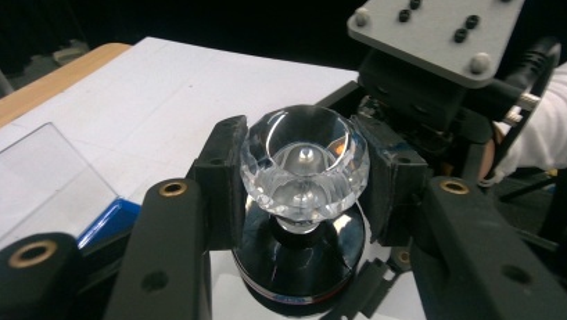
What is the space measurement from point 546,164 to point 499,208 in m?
1.144

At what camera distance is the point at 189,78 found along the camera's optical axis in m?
0.463

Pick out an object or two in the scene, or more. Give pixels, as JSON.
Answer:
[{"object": "stamp", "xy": [301, 202]}]

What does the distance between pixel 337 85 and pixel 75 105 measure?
370 millimetres

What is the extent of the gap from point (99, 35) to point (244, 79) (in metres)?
1.056

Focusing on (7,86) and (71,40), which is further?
(71,40)

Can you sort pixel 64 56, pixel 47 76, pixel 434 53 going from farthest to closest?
pixel 64 56, pixel 47 76, pixel 434 53

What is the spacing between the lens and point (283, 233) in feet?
0.336

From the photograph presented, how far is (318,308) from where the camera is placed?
4.31 inches

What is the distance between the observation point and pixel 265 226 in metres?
0.111

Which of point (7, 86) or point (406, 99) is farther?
point (7, 86)

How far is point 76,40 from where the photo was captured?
6.490 feet

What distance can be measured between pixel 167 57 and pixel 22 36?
1.802m

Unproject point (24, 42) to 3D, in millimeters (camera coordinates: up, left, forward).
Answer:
(669, 1472, 1697)

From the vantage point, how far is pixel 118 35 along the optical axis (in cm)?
113.2

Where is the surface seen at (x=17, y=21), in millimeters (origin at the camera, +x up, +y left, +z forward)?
(755, 1450, 1632)

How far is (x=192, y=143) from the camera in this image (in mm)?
354

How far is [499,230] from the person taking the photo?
0.062 meters
